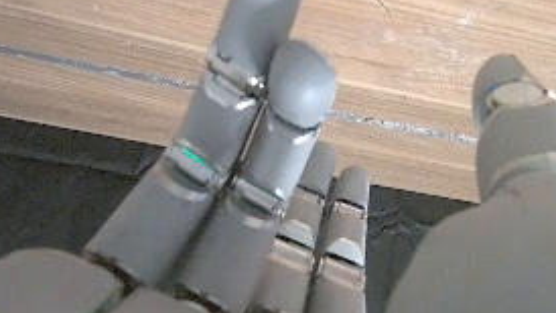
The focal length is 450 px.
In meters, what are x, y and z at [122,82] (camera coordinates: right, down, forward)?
(-0.159, -0.068, 0.495)

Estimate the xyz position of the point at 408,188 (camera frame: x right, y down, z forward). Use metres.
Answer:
(0.212, 0.049, 0.713)

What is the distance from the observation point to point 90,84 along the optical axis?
0.516m

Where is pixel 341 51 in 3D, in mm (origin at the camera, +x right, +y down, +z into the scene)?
(51, -73, 361)

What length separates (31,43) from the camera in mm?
442

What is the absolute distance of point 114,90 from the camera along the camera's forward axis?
1.713 ft

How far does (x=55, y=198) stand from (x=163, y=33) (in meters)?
0.402

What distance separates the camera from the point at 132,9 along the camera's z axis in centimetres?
35.8

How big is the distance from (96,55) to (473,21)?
32.8 centimetres

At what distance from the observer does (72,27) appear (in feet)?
1.320

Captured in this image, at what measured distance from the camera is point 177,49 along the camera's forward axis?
40.5cm

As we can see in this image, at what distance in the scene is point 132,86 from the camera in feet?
1.645

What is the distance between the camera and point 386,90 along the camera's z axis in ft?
1.350

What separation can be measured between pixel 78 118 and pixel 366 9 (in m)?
0.467

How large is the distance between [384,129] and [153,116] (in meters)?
0.284

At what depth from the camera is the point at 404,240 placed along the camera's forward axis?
28.04 inches
